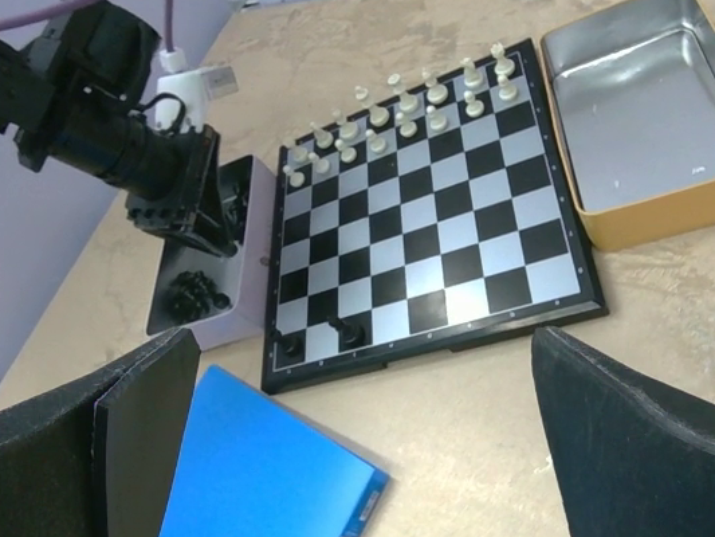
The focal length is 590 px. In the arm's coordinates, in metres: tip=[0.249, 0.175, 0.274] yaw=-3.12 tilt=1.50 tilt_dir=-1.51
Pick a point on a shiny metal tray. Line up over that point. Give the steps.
Shiny metal tray: pixel (656, 108)
Going straight down, the gripper lands at: (589, 525)
Gap right in the image: about 0.113 m
Gap up in the image: about 0.287 m
Image right, in the arm's axes = (cos(yaw), sin(yaw)) = (cos(-3.12), sin(-3.12)) = (-1.000, -0.022)
Image up, in the arm's axes = (-sin(yaw), cos(yaw)) = (0.022, -1.000)
Move = gap right * image right + gap up * image up = 0.113 * (-1.000, -0.022) + 0.287 * (0.022, -1.000) = (-0.107, -0.289) m
New position = tip + move = (0.249, 0.175) + (-0.107, -0.289) = (0.142, -0.114) m
Distance to move = sqrt((-0.107)^2 + (-0.289)^2) = 0.308 m
Lined up already (within 0.02 m)? 0.308 >= 0.02, so no
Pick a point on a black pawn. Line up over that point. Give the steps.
Black pawn: pixel (352, 336)
Going straight down, the gripper lands at: (589, 525)
Gap right in the image: about -0.147 m
Gap up in the image: about 0.151 m
Image right, in the arm's axes = (cos(yaw), sin(yaw)) = (cos(-3.12), sin(-3.12)) = (-1.000, -0.022)
Image up, in the arm's axes = (-sin(yaw), cos(yaw)) = (0.022, -1.000)
Move = gap right * image right + gap up * image up = -0.147 * (-1.000, -0.022) + 0.151 * (0.022, -1.000) = (0.150, -0.148) m
New position = tip + move = (0.249, 0.175) + (0.150, -0.148) = (0.399, 0.027) m
Distance to move = sqrt(0.150^2 + (-0.148)^2) = 0.211 m
Lined up already (within 0.02 m)? 0.211 >= 0.02, so no
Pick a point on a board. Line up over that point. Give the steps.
Board: pixel (431, 249)
Going straight down, the gripper lands at: (589, 525)
Gap right in the image: about -0.075 m
Gap up in the image: about 0.213 m
Image right, in the arm's axes = (cos(yaw), sin(yaw)) = (cos(-3.12), sin(-3.12)) = (-1.000, -0.022)
Image up, in the arm's axes = (-sin(yaw), cos(yaw)) = (0.022, -1.000)
Move = gap right * image right + gap up * image up = -0.075 * (-1.000, -0.022) + 0.213 * (0.022, -1.000) = (0.080, -0.211) m
New position = tip + move = (0.249, 0.175) + (0.080, -0.211) = (0.329, -0.036) m
Distance to move = sqrt(0.080^2 + (-0.211)^2) = 0.226 m
Lined up already (within 0.02 m)? 0.226 >= 0.02, so no
